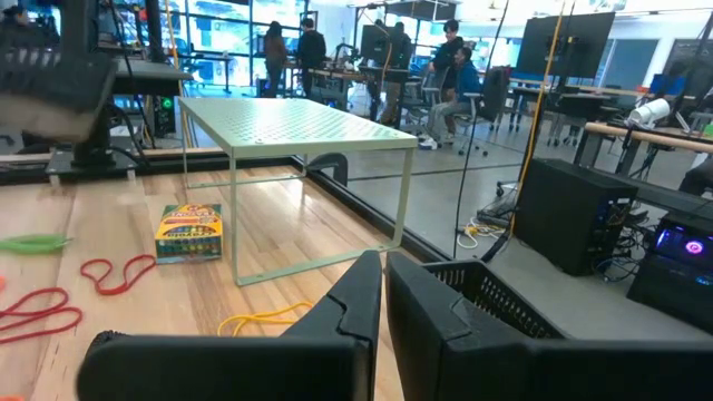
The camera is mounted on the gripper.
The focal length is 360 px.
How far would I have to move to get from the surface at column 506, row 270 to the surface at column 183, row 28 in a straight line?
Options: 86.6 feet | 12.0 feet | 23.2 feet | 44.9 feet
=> 12.0 feet
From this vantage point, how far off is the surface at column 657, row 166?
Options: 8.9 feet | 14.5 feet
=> 8.9 feet
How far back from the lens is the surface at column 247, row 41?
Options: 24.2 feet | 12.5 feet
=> 12.5 feet
